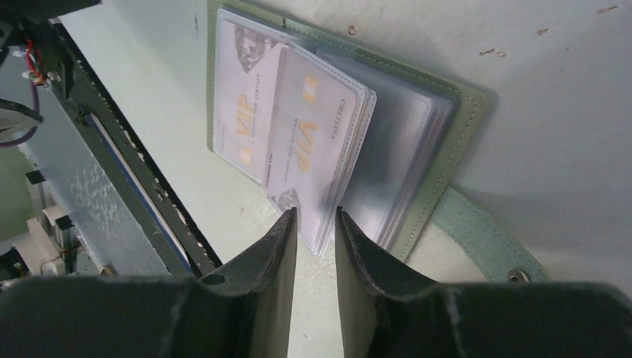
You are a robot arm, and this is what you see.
(1) In gripper-forward terms, how far away is the thin credit card @ (321, 98) from the tips?
Solution: 3.4 cm.
(2) Looking at this frame, how far are the fingertips from the white credit card @ (251, 45)?
Solution: 9.4 cm.
(3) Relative to my fingertips, how far to the side is the thin credit card @ (321, 98)?
Solution: Right: 0.3 cm.
